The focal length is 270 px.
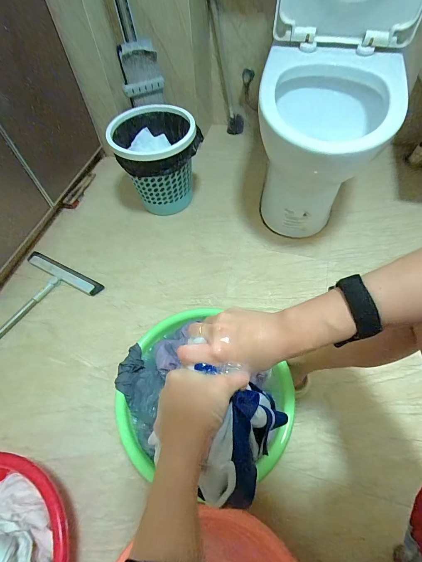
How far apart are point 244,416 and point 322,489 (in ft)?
1.56

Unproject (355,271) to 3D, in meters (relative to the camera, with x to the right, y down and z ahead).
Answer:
(0.444, -0.030, 0.842)

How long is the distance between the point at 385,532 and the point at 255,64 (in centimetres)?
144.9

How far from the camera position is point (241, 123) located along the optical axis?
1.21 m

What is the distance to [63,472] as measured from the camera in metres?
0.60

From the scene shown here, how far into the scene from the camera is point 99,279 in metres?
0.87

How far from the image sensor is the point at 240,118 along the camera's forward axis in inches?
46.96

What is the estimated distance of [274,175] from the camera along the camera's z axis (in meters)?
0.77

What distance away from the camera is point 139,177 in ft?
2.81

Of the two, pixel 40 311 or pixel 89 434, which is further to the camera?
pixel 40 311

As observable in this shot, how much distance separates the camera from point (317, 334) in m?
0.29

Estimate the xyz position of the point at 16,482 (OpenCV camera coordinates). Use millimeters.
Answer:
(-383, 397, 541)

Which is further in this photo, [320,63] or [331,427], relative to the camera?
[320,63]

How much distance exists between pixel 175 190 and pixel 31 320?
0.60m

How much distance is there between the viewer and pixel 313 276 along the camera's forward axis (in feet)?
2.73

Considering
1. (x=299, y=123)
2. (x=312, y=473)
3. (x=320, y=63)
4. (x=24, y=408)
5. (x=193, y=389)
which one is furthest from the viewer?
(x=299, y=123)

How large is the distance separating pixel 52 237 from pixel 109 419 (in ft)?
2.14

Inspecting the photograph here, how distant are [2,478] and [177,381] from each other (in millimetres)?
557

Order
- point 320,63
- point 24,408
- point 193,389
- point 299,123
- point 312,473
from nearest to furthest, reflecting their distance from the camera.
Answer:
point 193,389 < point 312,473 < point 24,408 < point 320,63 < point 299,123

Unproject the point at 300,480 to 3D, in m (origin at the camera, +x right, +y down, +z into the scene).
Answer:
(0.195, 0.433, 0.597)

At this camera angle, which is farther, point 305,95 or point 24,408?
point 305,95

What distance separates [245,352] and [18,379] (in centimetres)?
71.1

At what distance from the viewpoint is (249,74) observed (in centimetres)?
101.2
